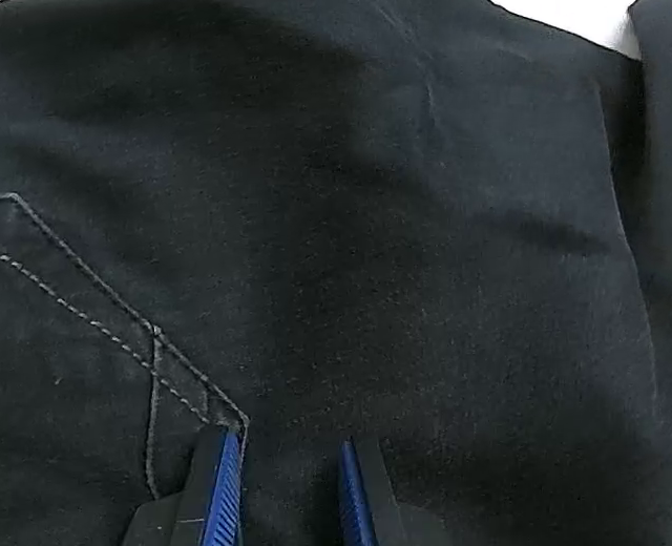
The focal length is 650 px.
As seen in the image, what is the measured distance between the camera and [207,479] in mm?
97

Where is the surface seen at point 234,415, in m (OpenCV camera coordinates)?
(-0.020, 0.028, 0.122)

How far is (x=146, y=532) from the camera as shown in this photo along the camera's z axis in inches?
3.28

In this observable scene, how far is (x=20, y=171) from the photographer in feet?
0.41

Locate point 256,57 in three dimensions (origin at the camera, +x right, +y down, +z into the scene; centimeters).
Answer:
(-1.9, -5.2, 15.0)

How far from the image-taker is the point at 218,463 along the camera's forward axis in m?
0.10

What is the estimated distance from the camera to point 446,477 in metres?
0.13

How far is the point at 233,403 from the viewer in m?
0.12

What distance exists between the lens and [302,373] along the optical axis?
0.13m

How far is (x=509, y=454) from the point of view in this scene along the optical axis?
0.429ft

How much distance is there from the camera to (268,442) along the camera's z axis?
0.396 ft
